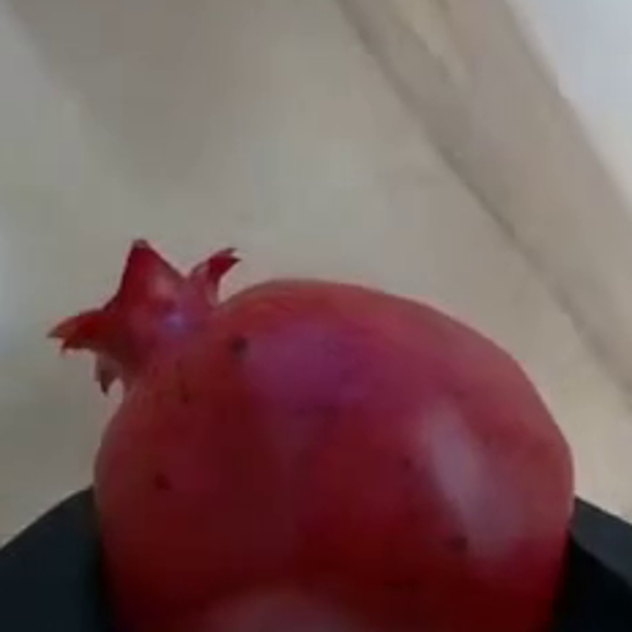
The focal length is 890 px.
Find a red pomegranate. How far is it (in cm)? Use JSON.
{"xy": [336, 475], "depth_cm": 7.6}
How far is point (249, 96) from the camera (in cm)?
11.9
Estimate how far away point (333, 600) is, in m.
0.076
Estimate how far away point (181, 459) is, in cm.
8.0
